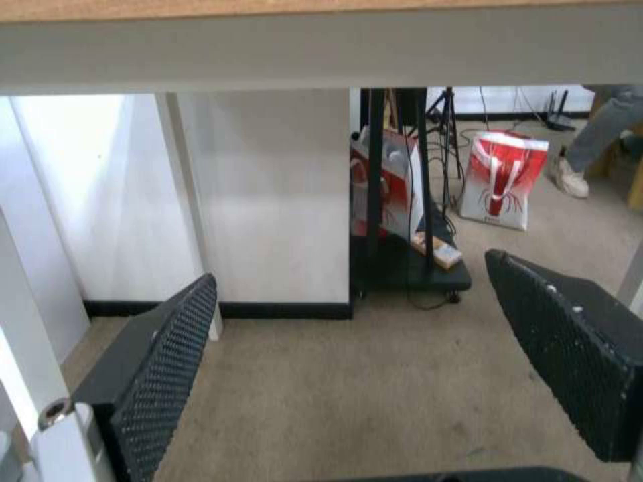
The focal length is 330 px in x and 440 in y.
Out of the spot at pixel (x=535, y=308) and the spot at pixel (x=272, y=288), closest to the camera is the spot at pixel (x=535, y=308).
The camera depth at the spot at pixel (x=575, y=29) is 0.177 m.
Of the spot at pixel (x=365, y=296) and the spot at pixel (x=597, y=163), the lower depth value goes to the spot at pixel (x=365, y=296).
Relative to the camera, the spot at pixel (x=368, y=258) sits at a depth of 1.113 m.
